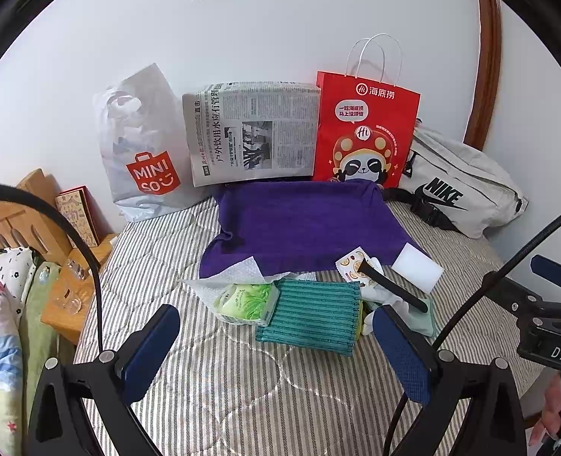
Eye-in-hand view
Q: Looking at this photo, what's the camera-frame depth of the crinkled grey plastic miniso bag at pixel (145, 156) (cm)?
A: 33.7 cm
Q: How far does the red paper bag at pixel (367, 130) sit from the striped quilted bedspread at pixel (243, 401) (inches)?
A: 20.8 in
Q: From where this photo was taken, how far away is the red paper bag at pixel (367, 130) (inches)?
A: 17.5 in
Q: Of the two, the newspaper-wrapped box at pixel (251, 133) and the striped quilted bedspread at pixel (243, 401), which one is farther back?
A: the newspaper-wrapped box
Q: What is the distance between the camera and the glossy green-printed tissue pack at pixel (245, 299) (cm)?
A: 26.8 cm
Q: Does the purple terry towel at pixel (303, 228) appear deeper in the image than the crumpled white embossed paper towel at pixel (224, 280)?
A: yep
